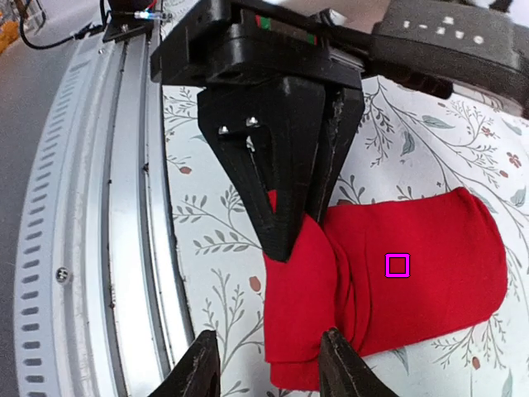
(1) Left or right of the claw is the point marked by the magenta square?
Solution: It's right for the point marked by the magenta square.
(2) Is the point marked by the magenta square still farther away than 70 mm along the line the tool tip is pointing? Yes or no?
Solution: No.
